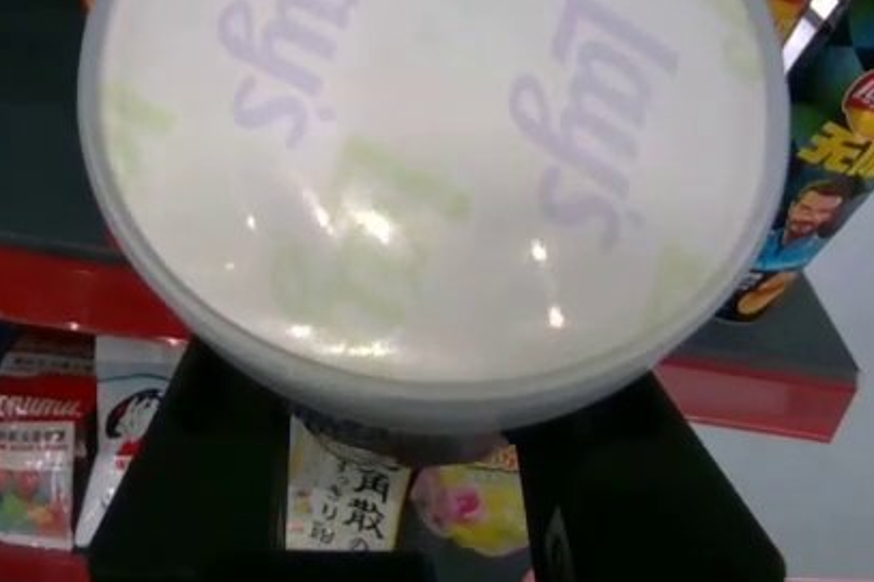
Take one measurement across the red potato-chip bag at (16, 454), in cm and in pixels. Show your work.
Physical size ≈ 15.9 cm
Endpoints: (3, 540), (28, 379)
Size in pixels = √((28 - 3)² + (540 - 379)²) = 163 px
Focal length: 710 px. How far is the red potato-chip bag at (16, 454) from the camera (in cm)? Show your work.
Distance = focal length · physical size / size in pixels = 710 · 15.9 / 163 = 69.3 cm
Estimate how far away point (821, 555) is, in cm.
139.5
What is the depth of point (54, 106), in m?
0.498
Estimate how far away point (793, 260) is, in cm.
40.4
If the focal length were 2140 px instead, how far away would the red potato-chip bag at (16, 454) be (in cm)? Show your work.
Distance = focal length · physical size / size in pixels = 2140 · 15.9 / 163 = 208.7 cm
